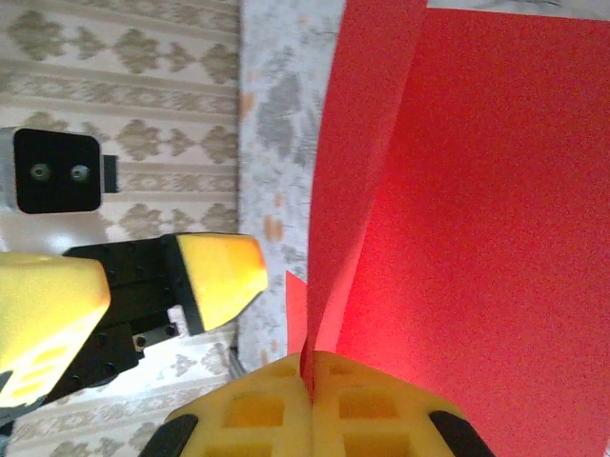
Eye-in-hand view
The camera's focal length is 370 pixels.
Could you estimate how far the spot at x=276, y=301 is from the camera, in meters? ~0.499 m
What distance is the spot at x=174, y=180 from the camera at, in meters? ~0.662 m
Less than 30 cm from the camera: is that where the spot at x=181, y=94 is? No
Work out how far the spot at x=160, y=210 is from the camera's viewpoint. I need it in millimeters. ~660 mm
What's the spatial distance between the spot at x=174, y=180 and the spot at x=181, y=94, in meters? ~0.149 m
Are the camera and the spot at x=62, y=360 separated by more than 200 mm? No
